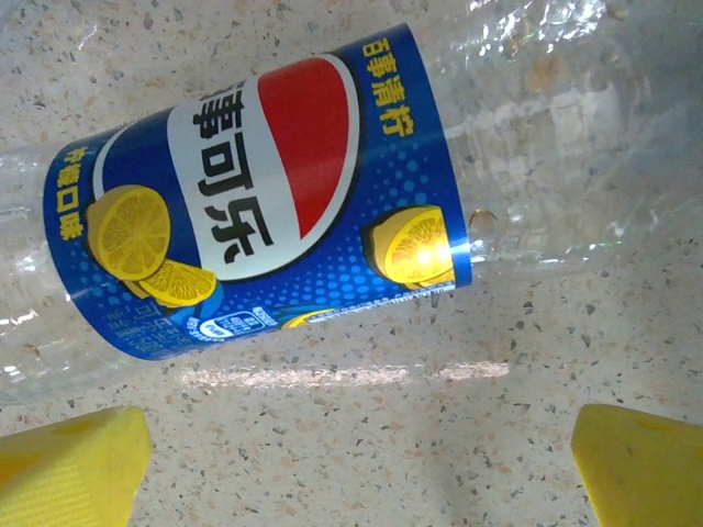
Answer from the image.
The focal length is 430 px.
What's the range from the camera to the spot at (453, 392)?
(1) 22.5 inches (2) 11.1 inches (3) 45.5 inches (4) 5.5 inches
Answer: 4
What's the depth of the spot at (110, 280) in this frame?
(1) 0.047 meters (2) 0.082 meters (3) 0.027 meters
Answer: 2
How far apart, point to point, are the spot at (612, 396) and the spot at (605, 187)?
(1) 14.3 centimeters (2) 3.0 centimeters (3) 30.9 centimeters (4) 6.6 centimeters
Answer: 4
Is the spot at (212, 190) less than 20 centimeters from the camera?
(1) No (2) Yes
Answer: 2
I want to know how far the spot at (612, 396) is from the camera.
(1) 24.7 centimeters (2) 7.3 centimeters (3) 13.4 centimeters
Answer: 3
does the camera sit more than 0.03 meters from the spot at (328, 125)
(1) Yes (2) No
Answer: 1
